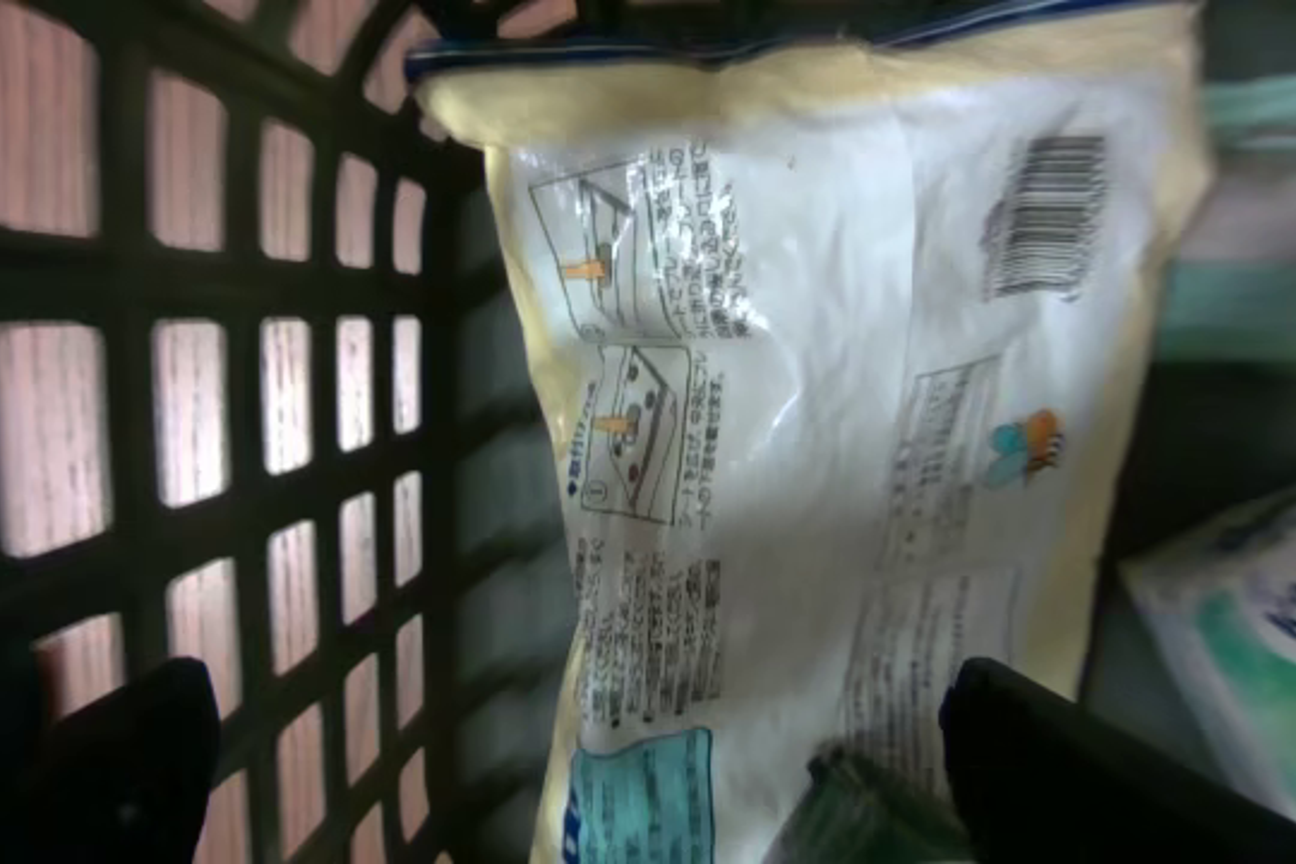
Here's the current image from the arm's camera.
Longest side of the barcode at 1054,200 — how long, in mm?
23 millimeters.
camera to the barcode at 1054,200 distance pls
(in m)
0.122 meters.
